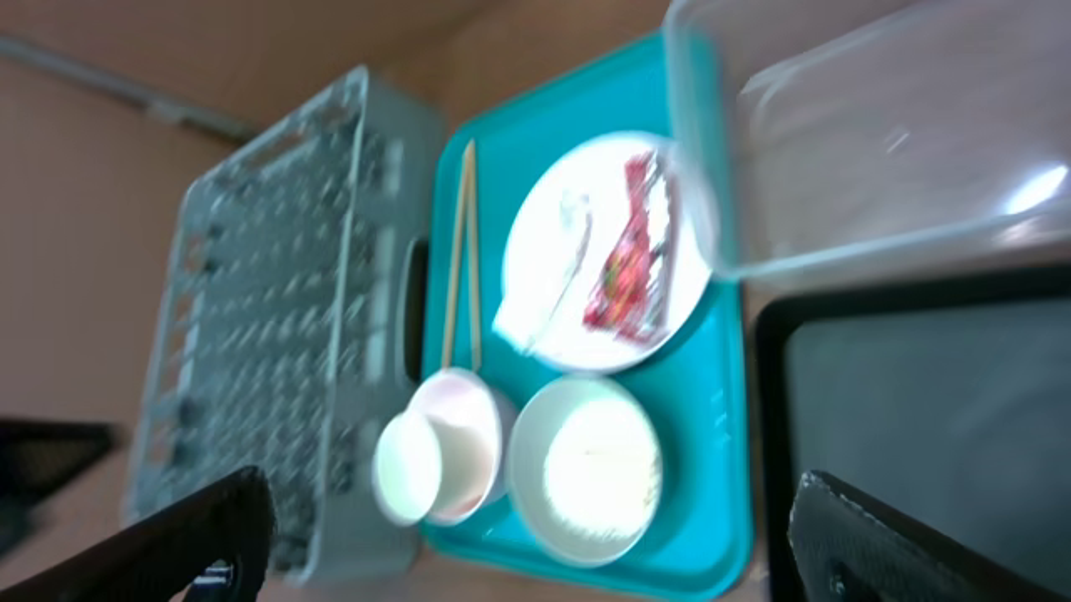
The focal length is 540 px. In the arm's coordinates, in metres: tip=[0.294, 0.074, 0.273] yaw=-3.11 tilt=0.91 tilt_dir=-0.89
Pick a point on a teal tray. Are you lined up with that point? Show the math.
Teal tray: pixel (686, 562)
Where the gripper would land if it went straight down: (832, 458)
Gap right in the picture ≈ -0.092 m
Gap up in the picture ≈ -0.067 m
Picture right, in the arm's axes = (cos(yaw), sin(yaw)) = (cos(-3.11), sin(-3.11)) = (-1.000, -0.032)
Picture up, in the arm's axes = (-sin(yaw), cos(yaw)) = (0.032, -1.000)
Move = gap right × picture right + gap up × picture up = -0.092 × (-1.000, -0.032) + (-0.067) × (0.032, -1.000) = (0.090, 0.070) m
Target = tip + move = (0.294, 0.074) + (0.090, 0.070) = (0.384, 0.144) m
Distance to move = √(0.090² + 0.070²) = 0.114 m
Lined up (within 0.02 m)? 0.114 ≥ 0.02, so no
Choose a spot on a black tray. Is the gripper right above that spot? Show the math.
Black tray: pixel (931, 306)
Where the gripper would land if it went straight down: (832, 458)
Gap right in the picture ≈ 0.059 m
Gap up in the picture ≈ 0.080 m
Picture right, in the arm's axes = (cos(yaw), sin(yaw)) = (cos(-3.11), sin(-3.11)) = (-1.000, -0.032)
Picture up, in the arm's axes = (-sin(yaw), cos(yaw)) = (0.032, -1.000)
Move = gap right × picture right + gap up × picture up = 0.059 × (-1.000, -0.032) + 0.080 × (0.032, -1.000) = (-0.056, -0.082) m
Target = tip + move = (0.294, 0.074) + (-0.056, -0.082) = (0.238, -0.008) m
Distance to move = √((-0.056)² + (-0.082)²) = 0.099 m
Lined up (within 0.02 m)? 0.099 ≥ 0.02, so no
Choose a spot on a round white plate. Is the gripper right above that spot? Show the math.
Round white plate: pixel (574, 348)
Where the gripper would land if it went straight down: (832, 458)
Gap right in the picture ≈ -0.170 m
Gap up in the picture ≈ 0.079 m
Picture right, in the arm's axes = (cos(yaw), sin(yaw)) = (cos(-3.11), sin(-3.11)) = (-1.000, -0.032)
Picture up, in the arm's axes = (-sin(yaw), cos(yaw)) = (0.032, -1.000)
Move = gap right × picture right + gap up × picture up = -0.170 × (-1.000, -0.032) + 0.079 × (0.032, -1.000) = (0.173, -0.074) m
Target = tip + move = (0.294, 0.074) + (0.173, -0.074) = (0.467, 0.000) m
Distance to move = √(0.173² + (-0.074)²) = 0.188 m
Lined up (within 0.02 m)? 0.188 ≥ 0.02, so no
